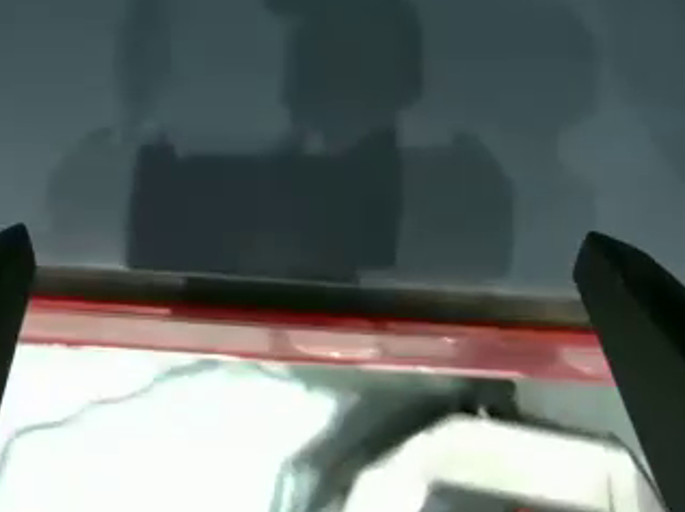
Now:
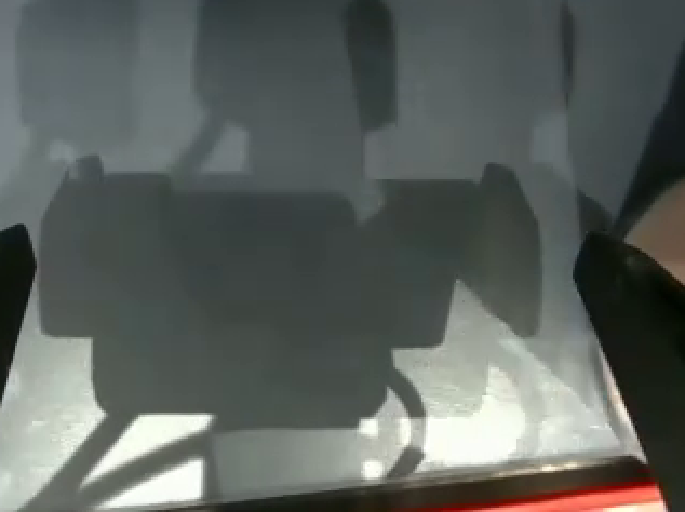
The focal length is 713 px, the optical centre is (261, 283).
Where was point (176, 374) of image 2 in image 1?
[458, 175]
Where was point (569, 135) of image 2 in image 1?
out of view
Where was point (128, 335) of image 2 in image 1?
[427, 137]
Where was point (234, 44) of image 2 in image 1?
out of view
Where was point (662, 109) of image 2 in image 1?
out of view
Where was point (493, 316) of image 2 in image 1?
out of view
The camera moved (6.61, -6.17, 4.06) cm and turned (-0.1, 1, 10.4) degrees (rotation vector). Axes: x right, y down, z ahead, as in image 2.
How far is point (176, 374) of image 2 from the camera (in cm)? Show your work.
Same point in image 1: (458, 175)
Lens distortion: small
Corrected for the turn = (458, 175) rotated by (0.1, -1, -10.4) degrees = (422, 142)
Parallax in x = 422 - 176 = 246 px
Pixels from centre = 422 - 261 = 161 px
Depth = (focal length · move right - pixels from centre · move ahead) / parallax = (713 · 6.61 - 161 · 4.06) / 246 = (4712.93 - 653.66) / 246 = 4059.27 / 246 = 16.5 cm
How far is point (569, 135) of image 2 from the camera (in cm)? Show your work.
Same point in image 1: out of view, so can't triangulate
Estimated depth ≈ 16.5 cm
